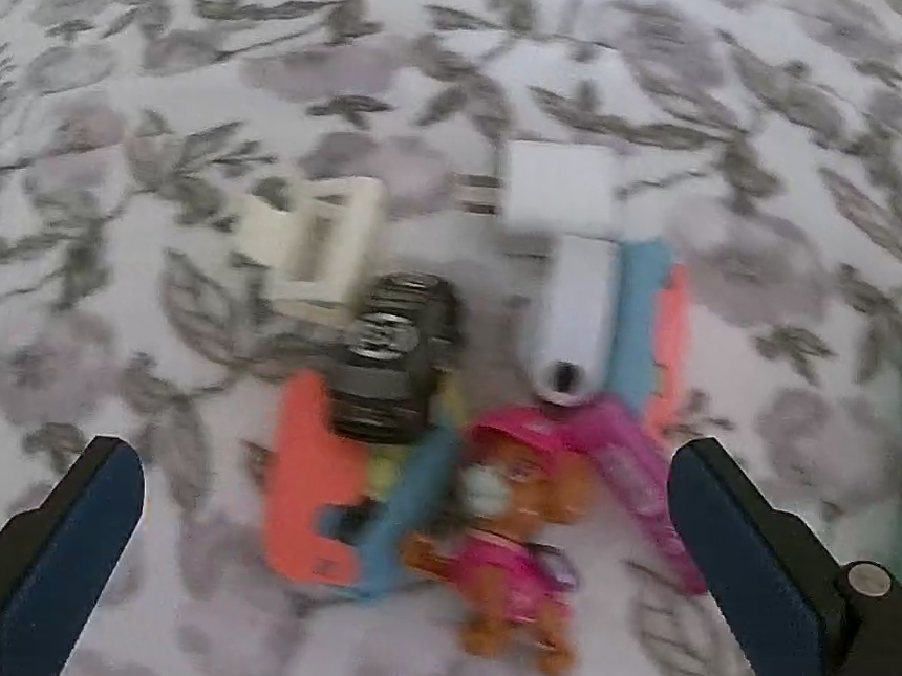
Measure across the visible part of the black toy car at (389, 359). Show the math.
Actual size ≈ 3.3 cm
Edges: (346, 344), (445, 380)
Size in pixels = √((445 − 346)² + (380 − 344)²) = 105 px
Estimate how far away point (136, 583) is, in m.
0.20
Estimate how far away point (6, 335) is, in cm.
25.1
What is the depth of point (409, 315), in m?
0.20
